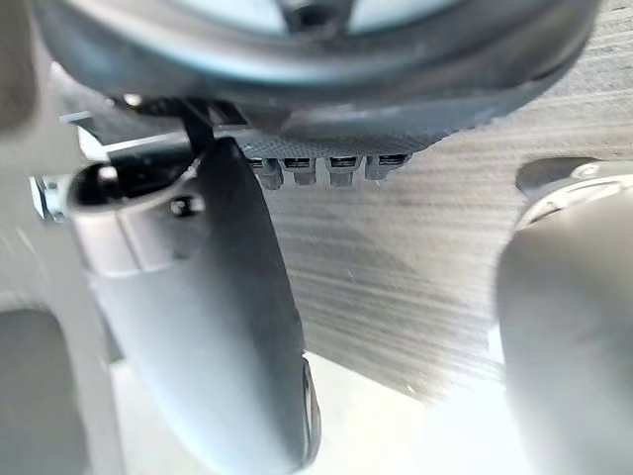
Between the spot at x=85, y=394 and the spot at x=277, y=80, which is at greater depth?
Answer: the spot at x=85, y=394
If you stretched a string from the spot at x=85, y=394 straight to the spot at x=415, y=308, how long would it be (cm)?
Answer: 57.4 cm
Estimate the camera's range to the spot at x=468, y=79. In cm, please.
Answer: 4.7 cm
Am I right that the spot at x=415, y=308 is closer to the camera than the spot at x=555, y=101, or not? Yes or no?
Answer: no
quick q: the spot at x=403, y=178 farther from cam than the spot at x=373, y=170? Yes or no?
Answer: yes
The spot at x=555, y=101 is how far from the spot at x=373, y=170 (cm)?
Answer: 50.2 cm
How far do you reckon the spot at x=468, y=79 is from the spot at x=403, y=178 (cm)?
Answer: 59.2 cm
